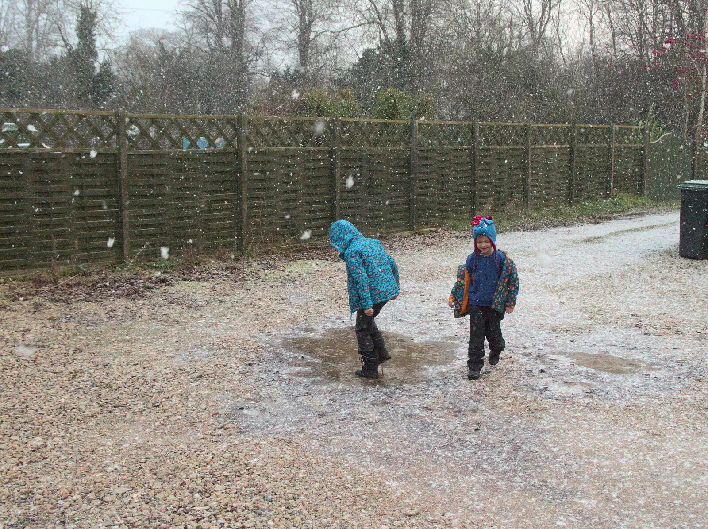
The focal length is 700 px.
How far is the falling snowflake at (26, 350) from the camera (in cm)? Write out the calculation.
Edge pixels: (15, 347), (35, 354)
Actual size ≈ 18.6 cm
Size in pixels = √((35 − 15)² + (354 − 347)²) = 21 px
Depth = focal length × actual size / size in pixels = 700 × 18.6 / 21 = 620.0 cm
